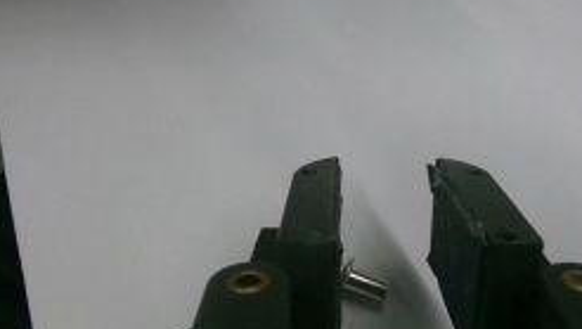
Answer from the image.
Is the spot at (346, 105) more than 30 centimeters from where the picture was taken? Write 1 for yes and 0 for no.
0
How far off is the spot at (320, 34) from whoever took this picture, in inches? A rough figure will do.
~7 inches
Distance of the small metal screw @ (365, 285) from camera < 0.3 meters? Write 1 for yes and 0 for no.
1
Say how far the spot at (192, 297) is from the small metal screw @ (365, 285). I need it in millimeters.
~41 millimeters
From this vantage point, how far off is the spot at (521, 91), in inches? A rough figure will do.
~6 inches
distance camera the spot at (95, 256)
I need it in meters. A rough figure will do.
~0.13 meters
